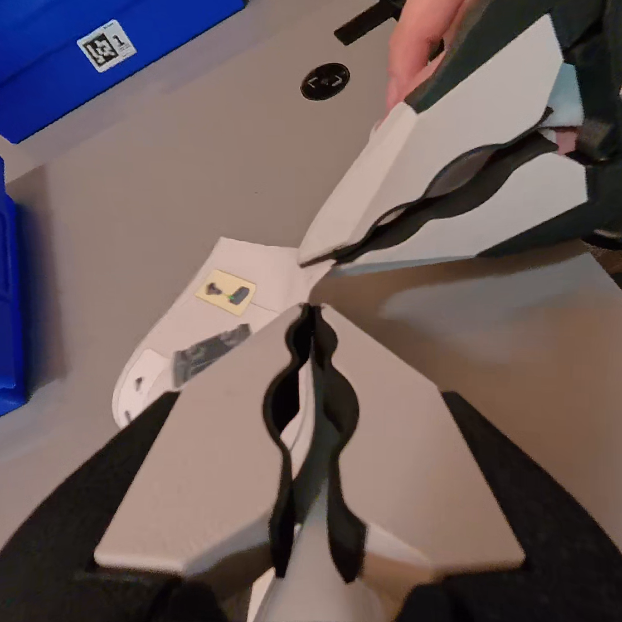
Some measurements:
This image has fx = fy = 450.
What distance is pixel <231, 554> from the camera at? [centimeters] A rough figure will do.
6 centimeters
Pixel <479, 190> is further than pixel <228, 558> by how much? [centimeters] A rough figure will do.
10 centimeters
What distance separates pixel <293, 229> from the camera? [centimeters] A rough figure will do.
28 centimeters
Distance of pixel <216, 317> from the lens? [centimeters] A rough figure will do.
22 centimeters
